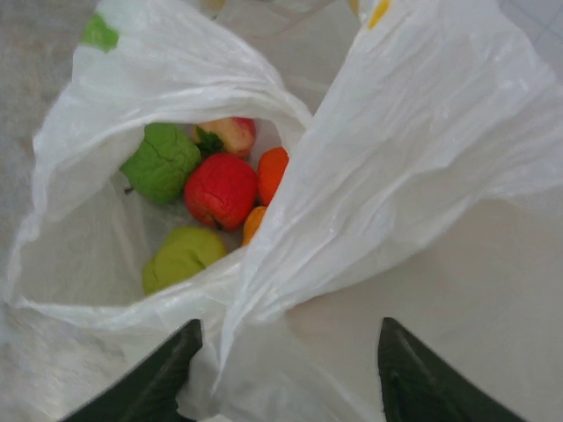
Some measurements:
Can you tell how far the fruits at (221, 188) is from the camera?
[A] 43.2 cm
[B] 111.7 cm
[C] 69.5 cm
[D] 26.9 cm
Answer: D
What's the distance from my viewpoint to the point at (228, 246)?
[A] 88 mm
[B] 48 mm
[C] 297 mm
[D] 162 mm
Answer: C
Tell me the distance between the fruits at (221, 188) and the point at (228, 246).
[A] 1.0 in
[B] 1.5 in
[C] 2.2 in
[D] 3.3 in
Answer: C
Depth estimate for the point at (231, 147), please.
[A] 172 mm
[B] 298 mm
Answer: B
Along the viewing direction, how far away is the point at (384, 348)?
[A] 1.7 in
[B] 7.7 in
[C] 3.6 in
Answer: C
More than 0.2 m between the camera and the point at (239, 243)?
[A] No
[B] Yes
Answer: B
